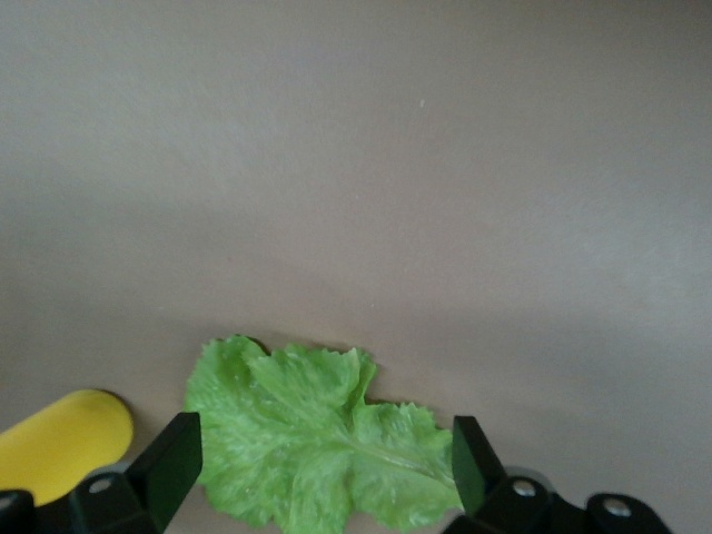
the yellow squeeze bottle seen at (80, 434) distance along gripper axis (mm) = 47
L/R offset to the lettuce leaf seen at (300, 453) (mm; positive means left) = 20
the yellow squeeze bottle seen at (80, 434) vertical misalignment, end effector frame (mm; count down as positive) = 28
required lateral move for the yellow squeeze bottle seen at (80, 434) = left
